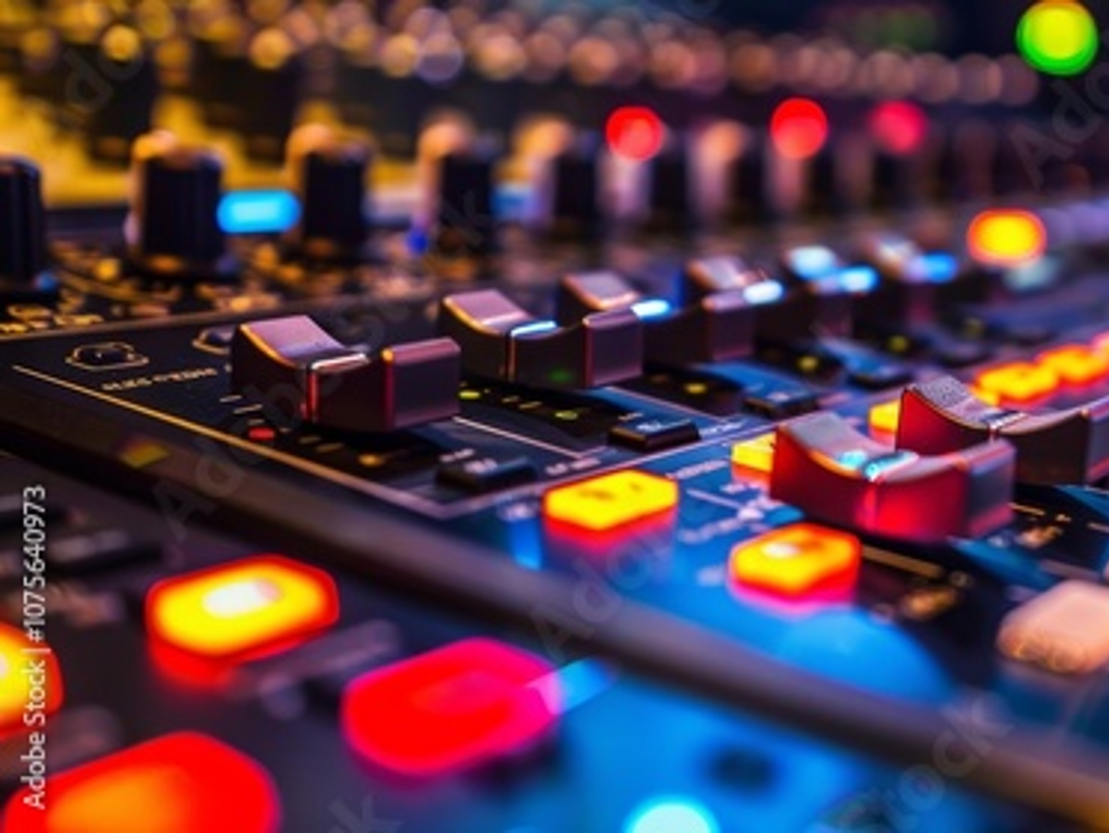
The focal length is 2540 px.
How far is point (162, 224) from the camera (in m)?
0.290
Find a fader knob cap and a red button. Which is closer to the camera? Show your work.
Fader knob cap: pixel (173, 209), depth ≈ 28.9 cm
Red button: pixel (450, 709), depth ≈ 17.3 cm
Depths: 17.3 < 28.9
Answer: red button
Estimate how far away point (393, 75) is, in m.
0.372
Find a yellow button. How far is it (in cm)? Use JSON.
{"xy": [242, 608], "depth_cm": 18.4}
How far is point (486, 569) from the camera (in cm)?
19.5
